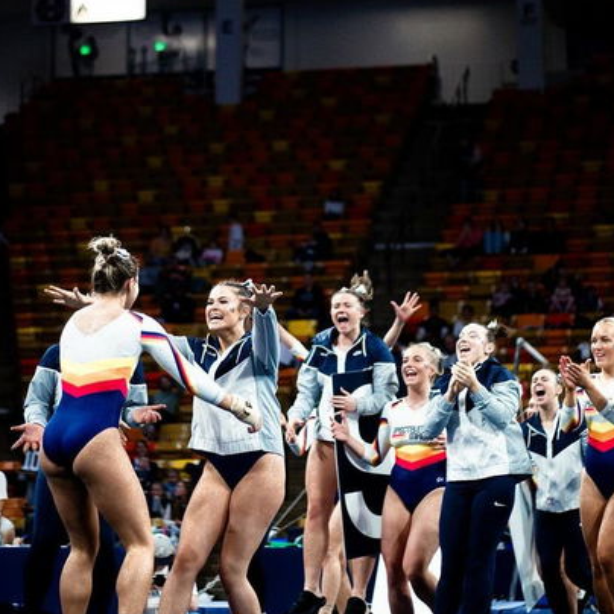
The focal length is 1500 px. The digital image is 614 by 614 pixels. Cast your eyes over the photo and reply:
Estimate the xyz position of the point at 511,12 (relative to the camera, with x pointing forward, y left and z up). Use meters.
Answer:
(29.13, -3.96, 5.69)

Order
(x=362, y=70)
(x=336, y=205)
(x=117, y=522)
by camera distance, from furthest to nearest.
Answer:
(x=362, y=70)
(x=336, y=205)
(x=117, y=522)

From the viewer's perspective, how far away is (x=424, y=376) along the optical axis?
8.18m

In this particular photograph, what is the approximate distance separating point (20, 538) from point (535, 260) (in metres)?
8.94

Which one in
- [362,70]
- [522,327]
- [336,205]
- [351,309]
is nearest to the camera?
[351,309]

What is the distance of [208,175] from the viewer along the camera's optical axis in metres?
24.2

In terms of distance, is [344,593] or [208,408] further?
[344,593]

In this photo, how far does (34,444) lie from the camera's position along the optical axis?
6.89 m

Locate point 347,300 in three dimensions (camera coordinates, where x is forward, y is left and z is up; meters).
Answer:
(8.85, -0.24, 0.04)

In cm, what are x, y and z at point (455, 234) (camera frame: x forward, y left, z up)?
(2133, -210, 102)

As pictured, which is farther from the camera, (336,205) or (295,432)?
(336,205)

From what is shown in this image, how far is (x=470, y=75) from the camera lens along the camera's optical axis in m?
29.3

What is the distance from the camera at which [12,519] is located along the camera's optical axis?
1611cm

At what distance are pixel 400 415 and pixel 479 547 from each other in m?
1.42

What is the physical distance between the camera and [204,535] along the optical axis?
638 centimetres

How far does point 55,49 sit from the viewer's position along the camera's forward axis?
30.7 meters

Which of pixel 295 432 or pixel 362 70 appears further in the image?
pixel 362 70

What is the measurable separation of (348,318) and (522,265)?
37.6 feet

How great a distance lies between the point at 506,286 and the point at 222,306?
12.5 metres

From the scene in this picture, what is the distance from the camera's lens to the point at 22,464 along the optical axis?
18492 mm

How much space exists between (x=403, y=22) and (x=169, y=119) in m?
6.12

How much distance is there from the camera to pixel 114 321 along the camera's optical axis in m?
6.19

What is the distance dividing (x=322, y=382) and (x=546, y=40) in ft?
70.4
